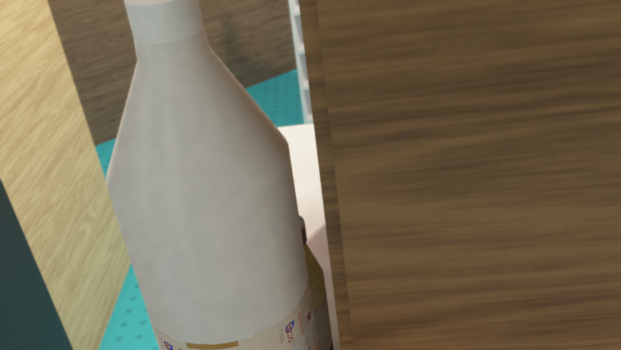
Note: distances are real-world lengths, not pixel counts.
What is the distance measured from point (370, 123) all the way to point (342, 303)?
99mm

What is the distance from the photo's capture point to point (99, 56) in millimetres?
2778

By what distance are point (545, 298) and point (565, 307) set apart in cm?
1.3

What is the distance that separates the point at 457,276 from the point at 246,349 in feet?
0.355

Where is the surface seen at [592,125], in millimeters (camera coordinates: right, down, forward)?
(114, -20, 246)

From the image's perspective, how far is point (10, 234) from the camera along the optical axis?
0.920 m

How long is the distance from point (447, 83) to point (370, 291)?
0.355 ft

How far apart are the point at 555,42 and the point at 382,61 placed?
65 mm

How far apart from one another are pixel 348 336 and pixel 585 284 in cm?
11.7

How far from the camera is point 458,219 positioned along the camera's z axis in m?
0.269

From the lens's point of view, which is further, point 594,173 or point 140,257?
point 140,257

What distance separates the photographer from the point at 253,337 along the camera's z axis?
29.6 cm

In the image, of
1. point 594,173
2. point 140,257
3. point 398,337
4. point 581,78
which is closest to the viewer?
point 581,78

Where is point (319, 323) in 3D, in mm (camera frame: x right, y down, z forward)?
(6, 101, 416)

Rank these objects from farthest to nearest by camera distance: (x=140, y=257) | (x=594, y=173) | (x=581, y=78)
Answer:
(x=140, y=257)
(x=594, y=173)
(x=581, y=78)

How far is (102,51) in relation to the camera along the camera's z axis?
2.779 m

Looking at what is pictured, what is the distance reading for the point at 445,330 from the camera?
30.3 cm

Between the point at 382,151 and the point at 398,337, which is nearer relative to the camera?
the point at 382,151

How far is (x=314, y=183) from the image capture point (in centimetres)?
71.7

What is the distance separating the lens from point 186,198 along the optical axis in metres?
0.254

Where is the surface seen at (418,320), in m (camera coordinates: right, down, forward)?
(0.054, 0.072, 0.300)

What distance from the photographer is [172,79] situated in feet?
0.829
